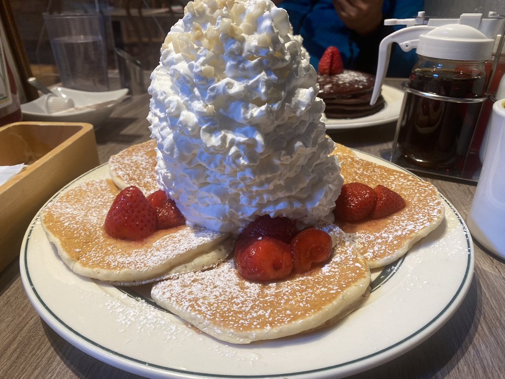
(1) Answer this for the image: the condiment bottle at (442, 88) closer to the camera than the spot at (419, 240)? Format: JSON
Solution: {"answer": false}
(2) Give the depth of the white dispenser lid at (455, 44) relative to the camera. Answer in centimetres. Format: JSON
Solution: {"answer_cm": 40}
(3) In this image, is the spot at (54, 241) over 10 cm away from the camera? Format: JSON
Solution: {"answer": true}
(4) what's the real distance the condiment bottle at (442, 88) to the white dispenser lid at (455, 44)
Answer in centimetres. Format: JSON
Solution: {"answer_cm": 5}
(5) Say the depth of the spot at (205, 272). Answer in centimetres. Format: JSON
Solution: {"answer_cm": 33}
